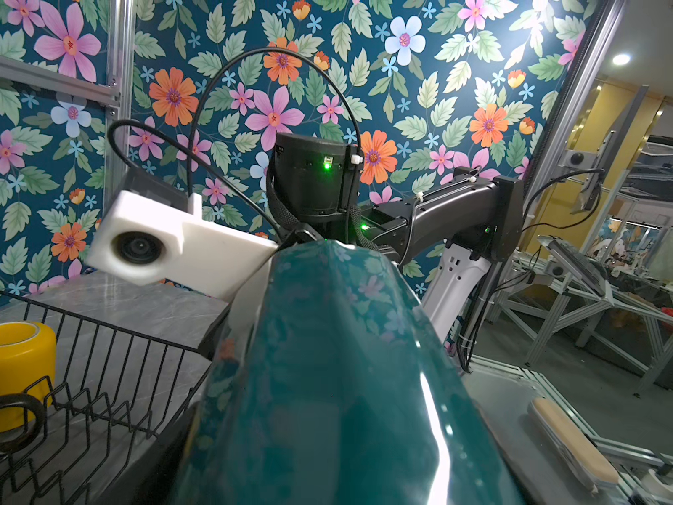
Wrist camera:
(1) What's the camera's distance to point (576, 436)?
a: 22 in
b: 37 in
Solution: a
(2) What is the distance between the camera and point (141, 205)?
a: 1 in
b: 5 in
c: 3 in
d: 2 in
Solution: b
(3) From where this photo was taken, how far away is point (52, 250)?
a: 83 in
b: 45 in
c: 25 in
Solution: c
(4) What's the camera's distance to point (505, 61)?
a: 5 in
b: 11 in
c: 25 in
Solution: c
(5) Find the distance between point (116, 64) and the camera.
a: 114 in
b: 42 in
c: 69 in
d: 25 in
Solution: d
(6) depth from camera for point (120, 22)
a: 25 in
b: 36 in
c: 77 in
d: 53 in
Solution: a
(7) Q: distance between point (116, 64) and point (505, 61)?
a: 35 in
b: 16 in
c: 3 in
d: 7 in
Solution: a
